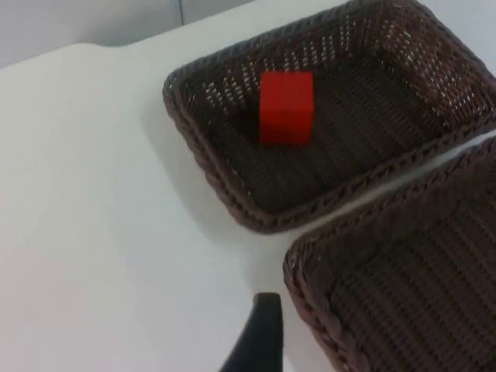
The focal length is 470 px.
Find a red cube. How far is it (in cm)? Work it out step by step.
Position in the image: (287, 92)
Edge pixels: (286, 73), (286, 144)
Span in pixels = 144 - 73 = 71 px
Real span ≈ 6.7 cm
Distance = focal length * real span / span in pixels = 470 * 6.7 / 71 = 44.4 cm
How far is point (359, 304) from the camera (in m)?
0.404
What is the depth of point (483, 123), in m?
0.431
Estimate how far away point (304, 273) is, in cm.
36.9
